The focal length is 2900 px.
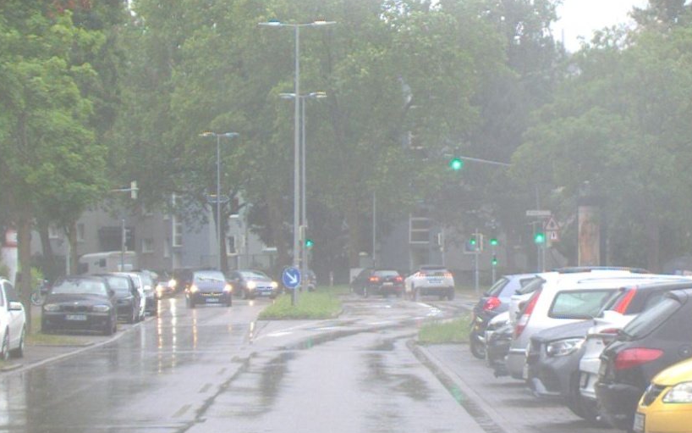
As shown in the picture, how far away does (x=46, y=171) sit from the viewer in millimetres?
60067

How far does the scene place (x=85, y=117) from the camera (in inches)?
2346

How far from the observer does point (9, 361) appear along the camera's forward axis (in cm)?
4524

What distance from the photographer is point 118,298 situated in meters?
69.0

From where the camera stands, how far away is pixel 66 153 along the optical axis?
60713 mm
